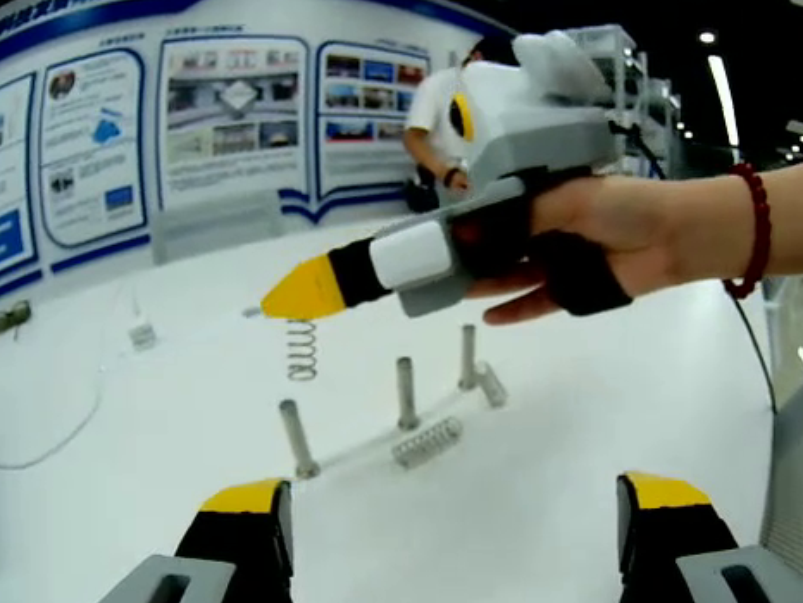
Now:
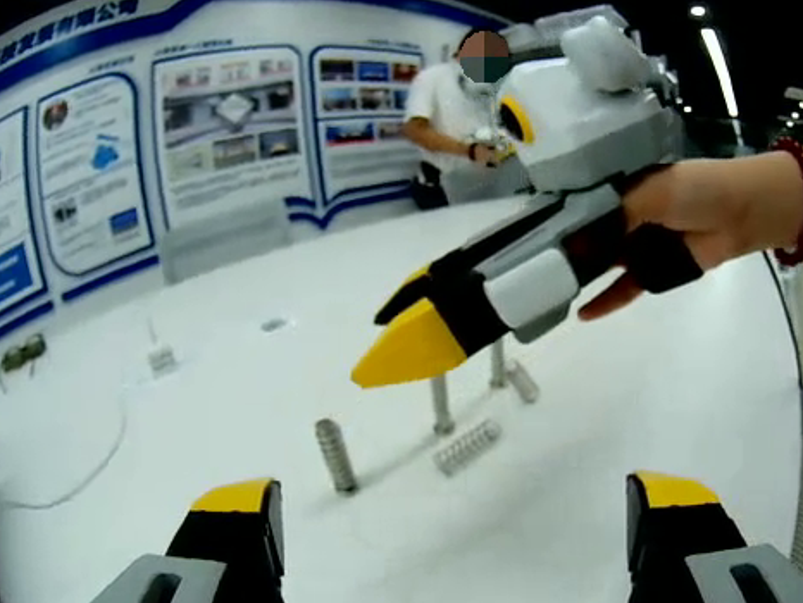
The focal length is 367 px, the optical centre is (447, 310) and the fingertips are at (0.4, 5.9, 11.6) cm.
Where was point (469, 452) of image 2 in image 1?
[429, 446]
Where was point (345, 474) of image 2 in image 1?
[304, 457]
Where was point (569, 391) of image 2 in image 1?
[538, 398]
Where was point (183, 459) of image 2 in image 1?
[156, 434]
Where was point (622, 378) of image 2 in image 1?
[594, 389]
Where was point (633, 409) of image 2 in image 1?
[603, 419]
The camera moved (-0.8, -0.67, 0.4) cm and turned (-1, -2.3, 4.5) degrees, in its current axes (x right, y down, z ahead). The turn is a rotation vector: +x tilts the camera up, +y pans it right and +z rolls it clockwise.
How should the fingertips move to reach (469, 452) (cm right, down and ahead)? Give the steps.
Same point in image 1: (429, 446)
Lens distortion: too large to triangulate
Estimated depth ~ 24.3 cm
Right of the camera ~ 1.5 cm
Down from the camera ~ 9.9 cm
Offset = (right, down, depth) - fingertips = (1.5, 9.9, 24.3) - (0.4, 5.9, 11.6) = (1.1, 4.0, 12.7) cm
Between the fingers? no
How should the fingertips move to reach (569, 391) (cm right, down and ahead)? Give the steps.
Same point in image 1: (538, 398)
Lens distortion: small
With the camera's turn undone = (538, 398) rotated by (1, 2.3, -4.5) degrees = (560, 384)
Disparity in x = 560 - 569 = -9 px, too small to triangulate
Estimated depth ~ 29.5 cm
Right of the camera ~ 10.4 cm
Down from the camera ~ 6.9 cm
Offset = (right, down, depth) - fingertips = (10.4, 6.9, 29.5) - (0.4, 5.9, 11.6) = (10.0, 1.0, 17.9) cm
Between the fingers? no
